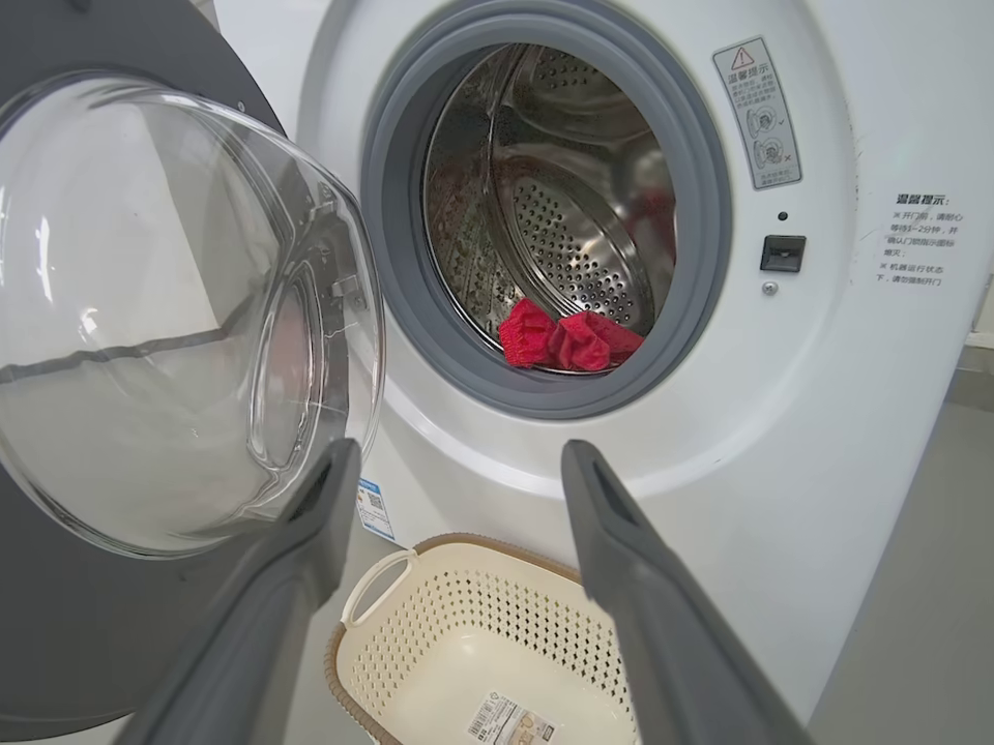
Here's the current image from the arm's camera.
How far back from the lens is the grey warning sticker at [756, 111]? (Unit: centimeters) approx. 28.3 centimeters
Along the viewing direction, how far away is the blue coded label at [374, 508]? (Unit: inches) approx. 29.6 inches
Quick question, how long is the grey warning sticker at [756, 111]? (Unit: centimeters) approx. 8.3 centimeters
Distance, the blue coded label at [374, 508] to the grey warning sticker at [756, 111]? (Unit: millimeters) approx. 631 millimeters
